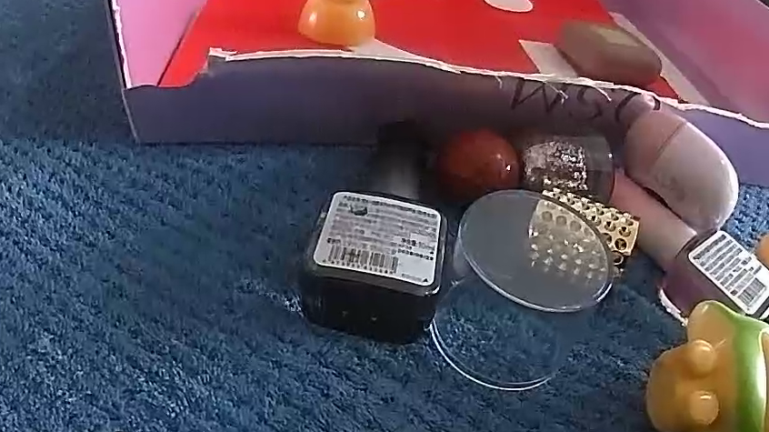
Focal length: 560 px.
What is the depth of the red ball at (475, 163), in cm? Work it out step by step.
Real size: about 2.6 cm
Opposite edges: (437, 176), (516, 151)
Size in the image = sqrt((516 - 437)^2 + (176 - 151)^2) = 83 px
Distance from the camera = focal length * real size / size in the image = 560 * 2.6 / 83 = 17.5 cm
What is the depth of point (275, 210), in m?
0.166
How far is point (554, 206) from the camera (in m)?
0.138
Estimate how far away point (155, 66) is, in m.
0.193
